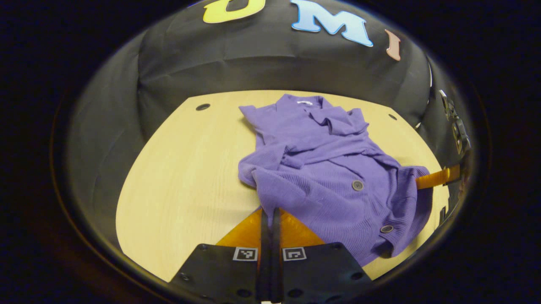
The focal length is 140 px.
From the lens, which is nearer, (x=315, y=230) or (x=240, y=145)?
(x=315, y=230)

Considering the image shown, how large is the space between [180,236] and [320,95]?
0.699 meters

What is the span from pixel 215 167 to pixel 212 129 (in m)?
0.151

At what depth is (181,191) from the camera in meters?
0.206

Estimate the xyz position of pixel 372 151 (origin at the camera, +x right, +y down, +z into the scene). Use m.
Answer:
(0.227, -0.010, 0.240)

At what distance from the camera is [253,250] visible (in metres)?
0.064

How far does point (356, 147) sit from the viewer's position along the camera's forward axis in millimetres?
253

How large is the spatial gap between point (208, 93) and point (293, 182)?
2.125 ft

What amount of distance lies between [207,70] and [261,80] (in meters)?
0.271

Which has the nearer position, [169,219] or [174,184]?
[169,219]

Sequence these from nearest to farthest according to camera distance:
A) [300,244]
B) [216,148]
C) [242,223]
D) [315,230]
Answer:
1. [300,244]
2. [242,223]
3. [315,230]
4. [216,148]

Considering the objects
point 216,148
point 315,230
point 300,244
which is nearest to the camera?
point 300,244

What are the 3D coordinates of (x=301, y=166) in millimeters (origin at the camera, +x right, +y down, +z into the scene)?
(54, 23, 230)

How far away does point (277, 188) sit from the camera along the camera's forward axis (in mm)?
156

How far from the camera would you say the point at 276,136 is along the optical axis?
26.2 cm

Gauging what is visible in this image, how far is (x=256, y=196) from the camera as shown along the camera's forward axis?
0.207 m

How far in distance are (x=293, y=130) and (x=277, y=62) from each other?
401 millimetres

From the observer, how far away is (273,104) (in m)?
0.394

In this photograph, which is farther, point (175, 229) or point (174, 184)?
point (174, 184)

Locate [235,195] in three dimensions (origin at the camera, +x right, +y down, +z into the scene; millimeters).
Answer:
(-57, 75, 208)

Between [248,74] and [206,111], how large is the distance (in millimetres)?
265

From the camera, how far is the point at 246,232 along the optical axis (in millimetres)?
93

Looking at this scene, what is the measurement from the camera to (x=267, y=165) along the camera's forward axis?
21.7 cm
